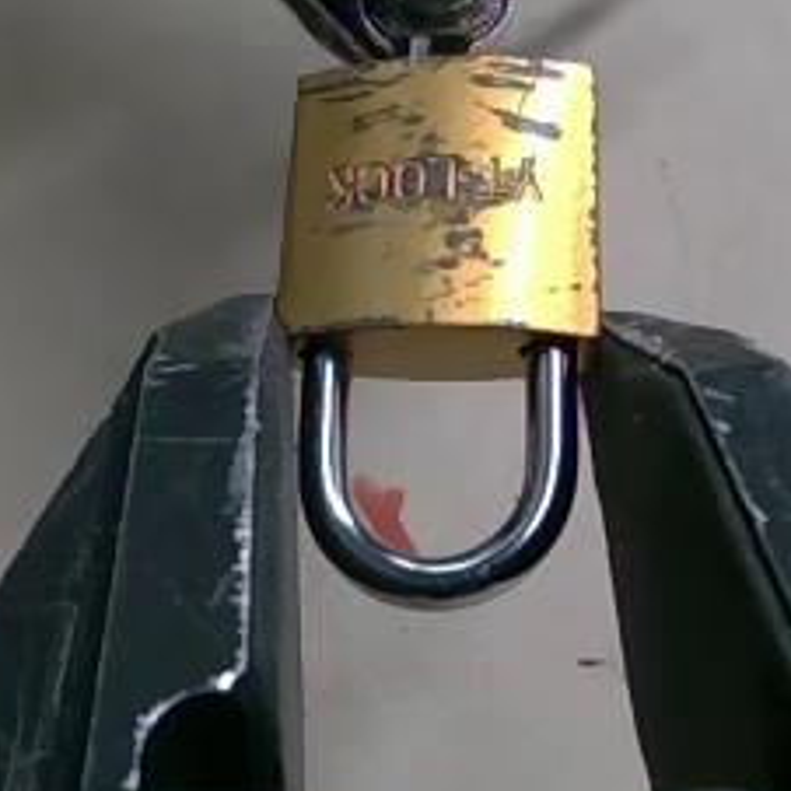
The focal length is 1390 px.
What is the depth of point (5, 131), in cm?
21.1
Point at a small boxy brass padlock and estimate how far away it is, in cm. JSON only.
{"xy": [442, 236], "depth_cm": 10.6}
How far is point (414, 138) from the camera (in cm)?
11.0
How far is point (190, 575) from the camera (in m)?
0.07
